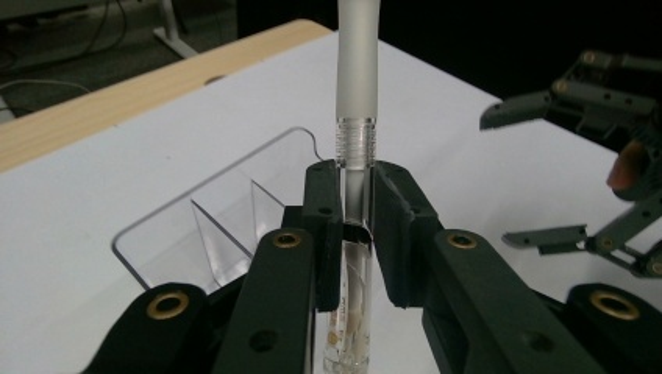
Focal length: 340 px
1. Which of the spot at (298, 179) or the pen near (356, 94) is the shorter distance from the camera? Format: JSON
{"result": "pen near (356, 94)"}
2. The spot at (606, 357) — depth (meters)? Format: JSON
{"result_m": 0.053}
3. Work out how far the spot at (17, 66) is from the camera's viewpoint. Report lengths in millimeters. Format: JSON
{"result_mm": 1368}
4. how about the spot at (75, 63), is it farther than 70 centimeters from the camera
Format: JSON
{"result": true}
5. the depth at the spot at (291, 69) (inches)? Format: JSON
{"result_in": 17.6}
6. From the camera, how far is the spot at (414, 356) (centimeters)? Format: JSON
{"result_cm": 23.5}
